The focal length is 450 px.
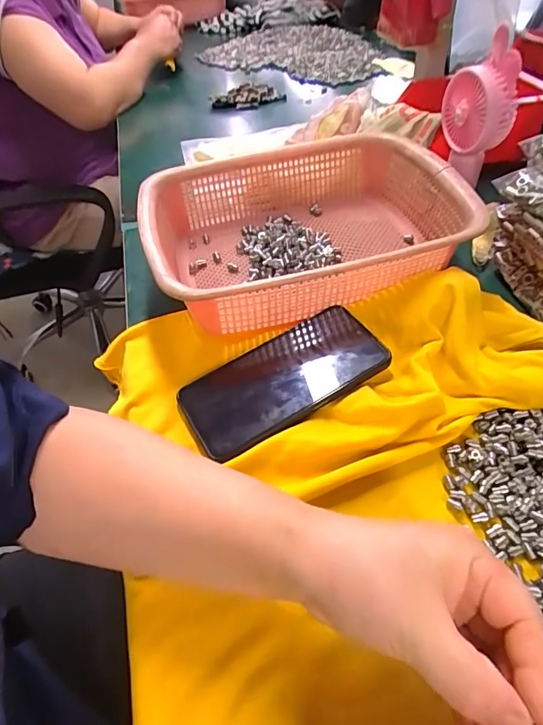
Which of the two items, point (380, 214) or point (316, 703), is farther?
point (380, 214)

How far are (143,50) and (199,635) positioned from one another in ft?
3.378

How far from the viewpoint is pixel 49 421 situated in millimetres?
264

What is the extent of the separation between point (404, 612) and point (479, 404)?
0.648ft

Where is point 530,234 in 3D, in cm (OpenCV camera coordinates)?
(22.3, -11.0, 39.1)

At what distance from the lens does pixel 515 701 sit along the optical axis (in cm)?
16.7

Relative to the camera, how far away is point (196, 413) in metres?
0.349

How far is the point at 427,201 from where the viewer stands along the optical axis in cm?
45.6

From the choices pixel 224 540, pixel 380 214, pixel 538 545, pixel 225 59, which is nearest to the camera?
pixel 224 540

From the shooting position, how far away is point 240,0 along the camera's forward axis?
4.089 ft

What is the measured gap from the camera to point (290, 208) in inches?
20.61

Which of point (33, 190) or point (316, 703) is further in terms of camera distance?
point (33, 190)

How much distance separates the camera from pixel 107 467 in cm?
24.8

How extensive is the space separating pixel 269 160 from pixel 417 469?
35.4cm

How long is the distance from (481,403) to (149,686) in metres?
0.282

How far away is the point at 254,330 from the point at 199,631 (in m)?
0.233

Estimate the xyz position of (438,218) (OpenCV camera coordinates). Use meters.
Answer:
(0.164, -0.141, 0.445)

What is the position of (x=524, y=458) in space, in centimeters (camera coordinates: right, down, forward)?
(17.5, 6.6, 31.4)

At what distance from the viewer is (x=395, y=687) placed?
0.236 meters

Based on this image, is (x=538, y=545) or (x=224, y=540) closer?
(x=224, y=540)

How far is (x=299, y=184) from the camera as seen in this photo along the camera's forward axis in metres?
0.515

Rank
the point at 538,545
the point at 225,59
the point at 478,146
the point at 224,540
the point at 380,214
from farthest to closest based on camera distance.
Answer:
the point at 225,59
the point at 380,214
the point at 478,146
the point at 538,545
the point at 224,540

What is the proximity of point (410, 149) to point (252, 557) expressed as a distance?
42.1cm
